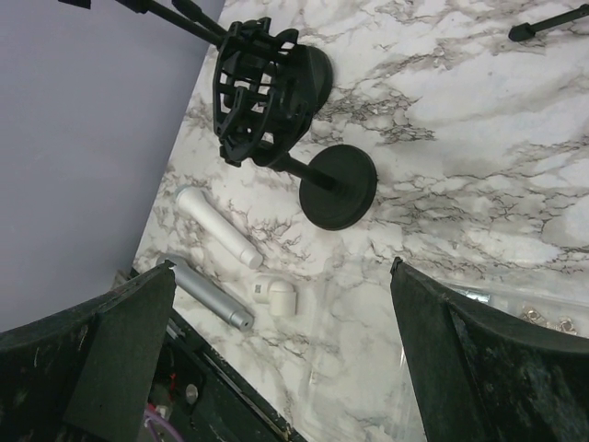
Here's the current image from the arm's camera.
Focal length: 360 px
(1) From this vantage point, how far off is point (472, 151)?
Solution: The depth is 365 mm.
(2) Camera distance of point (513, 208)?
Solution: Looks like 331 mm.
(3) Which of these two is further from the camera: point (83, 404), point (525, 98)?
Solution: Point (525, 98), I'd say.
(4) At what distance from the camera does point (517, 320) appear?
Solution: Roughly 86 mm from the viewpoint.
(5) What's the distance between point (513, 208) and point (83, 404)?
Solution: Just about 356 mm.
